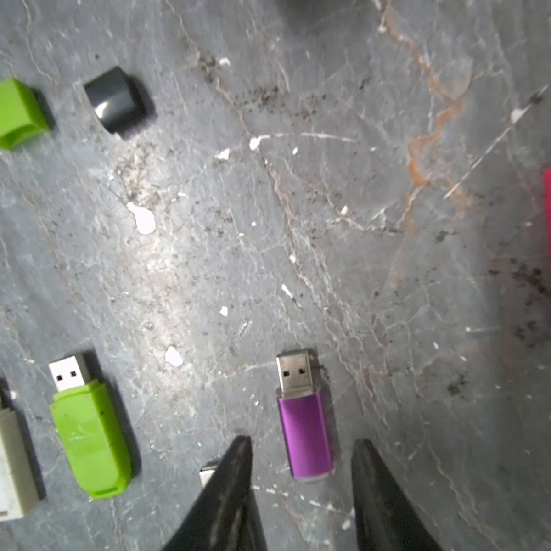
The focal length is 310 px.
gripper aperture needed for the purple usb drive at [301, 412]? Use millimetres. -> Close to 16 millimetres.
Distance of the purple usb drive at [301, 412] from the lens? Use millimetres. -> I'd estimate 119 millimetres.
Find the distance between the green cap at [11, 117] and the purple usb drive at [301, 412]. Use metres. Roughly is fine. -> Around 0.14 metres, point to point.
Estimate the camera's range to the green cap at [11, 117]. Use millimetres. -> Maybe 110 millimetres.
